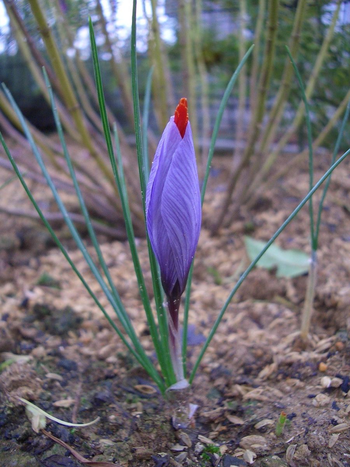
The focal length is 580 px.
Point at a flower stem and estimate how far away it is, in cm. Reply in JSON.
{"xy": [309, 296], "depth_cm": 20.3}
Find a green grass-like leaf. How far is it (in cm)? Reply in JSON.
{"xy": [203, 188], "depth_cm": 17.3}
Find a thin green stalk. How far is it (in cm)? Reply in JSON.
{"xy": [142, 182], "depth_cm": 15.6}
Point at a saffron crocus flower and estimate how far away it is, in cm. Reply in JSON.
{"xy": [173, 215], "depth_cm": 14.5}
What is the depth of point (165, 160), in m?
0.14
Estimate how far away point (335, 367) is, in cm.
19.0
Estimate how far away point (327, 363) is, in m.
0.19
